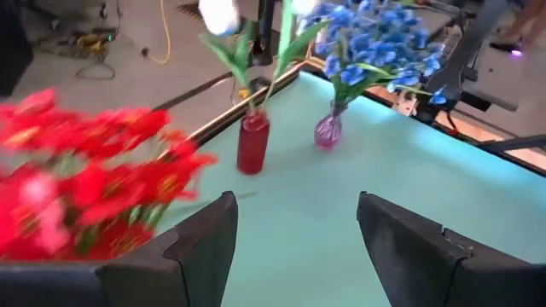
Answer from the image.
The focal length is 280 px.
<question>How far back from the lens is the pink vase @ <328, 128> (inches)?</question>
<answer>23.1in.</answer>
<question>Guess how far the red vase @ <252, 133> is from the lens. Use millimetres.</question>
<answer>464mm.</answer>
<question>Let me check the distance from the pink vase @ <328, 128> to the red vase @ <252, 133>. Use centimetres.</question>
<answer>19.5cm.</answer>
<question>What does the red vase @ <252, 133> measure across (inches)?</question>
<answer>1.9in.</answer>
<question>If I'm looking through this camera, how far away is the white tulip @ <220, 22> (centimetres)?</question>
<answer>28.8cm.</answer>
